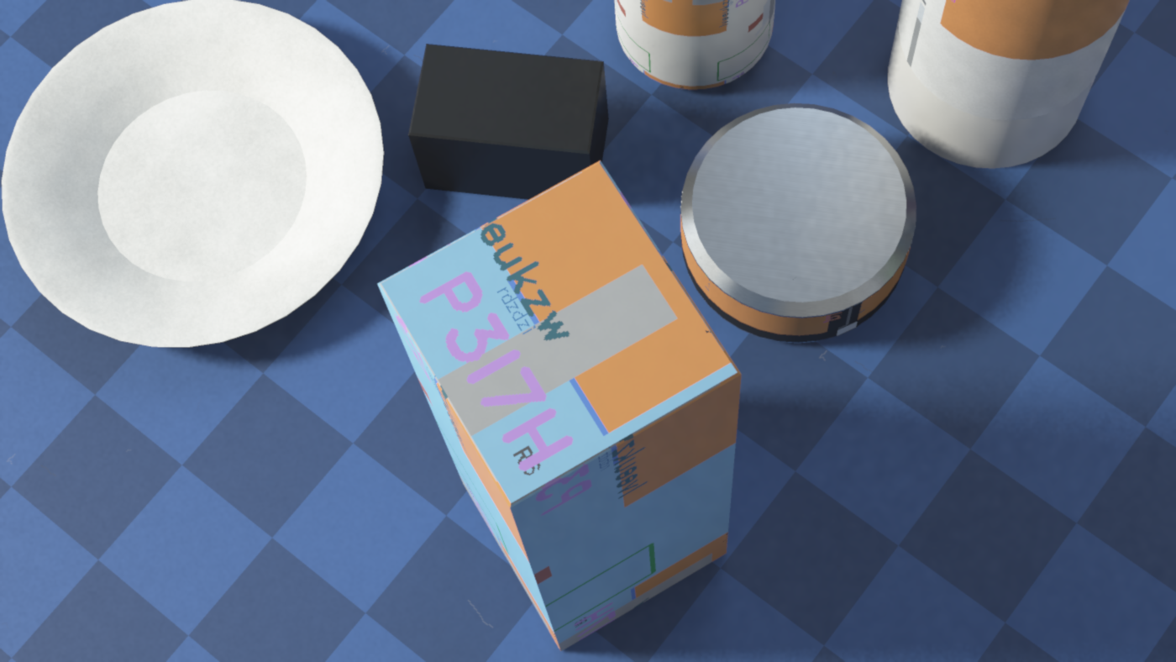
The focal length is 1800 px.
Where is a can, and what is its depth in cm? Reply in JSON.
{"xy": [796, 222], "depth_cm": 64.6}
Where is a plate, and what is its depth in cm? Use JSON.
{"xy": [192, 173], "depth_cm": 70.1}
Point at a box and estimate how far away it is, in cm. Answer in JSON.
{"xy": [576, 399], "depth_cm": 45.8}
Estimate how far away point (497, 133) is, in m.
0.651
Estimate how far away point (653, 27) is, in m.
0.664
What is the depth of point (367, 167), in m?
0.682
